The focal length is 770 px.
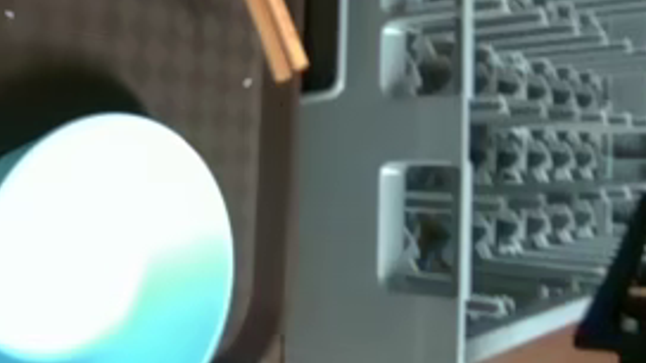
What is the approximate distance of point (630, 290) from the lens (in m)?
0.379

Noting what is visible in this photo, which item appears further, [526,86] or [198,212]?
[526,86]

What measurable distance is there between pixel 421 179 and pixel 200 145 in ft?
0.360

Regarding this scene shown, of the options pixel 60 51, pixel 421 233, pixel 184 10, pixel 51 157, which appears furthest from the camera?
pixel 421 233

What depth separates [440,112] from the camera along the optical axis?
1.241 ft

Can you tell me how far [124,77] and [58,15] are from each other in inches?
1.65

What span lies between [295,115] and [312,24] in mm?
49

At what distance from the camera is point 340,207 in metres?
0.407

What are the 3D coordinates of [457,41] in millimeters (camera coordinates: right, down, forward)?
(61, -66, 377)

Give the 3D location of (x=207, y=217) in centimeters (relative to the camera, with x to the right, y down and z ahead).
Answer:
(-4.8, 1.5, 31.6)

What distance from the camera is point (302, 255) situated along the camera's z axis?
0.420 meters

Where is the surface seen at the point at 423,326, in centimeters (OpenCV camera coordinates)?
(4.6, 6.9, 38.6)

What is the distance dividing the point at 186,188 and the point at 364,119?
0.122 meters

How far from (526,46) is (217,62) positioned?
0.279 metres

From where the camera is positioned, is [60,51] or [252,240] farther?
[252,240]

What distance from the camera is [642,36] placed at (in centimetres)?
73.5

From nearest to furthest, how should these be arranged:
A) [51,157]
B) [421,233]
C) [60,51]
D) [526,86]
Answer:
[51,157], [60,51], [421,233], [526,86]

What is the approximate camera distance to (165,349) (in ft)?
1.028

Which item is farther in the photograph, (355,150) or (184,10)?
(355,150)

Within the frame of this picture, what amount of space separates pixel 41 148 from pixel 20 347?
9.3 cm

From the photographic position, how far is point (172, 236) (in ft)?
1.064

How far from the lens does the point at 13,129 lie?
11.19 inches

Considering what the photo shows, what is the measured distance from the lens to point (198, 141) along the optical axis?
0.367 m
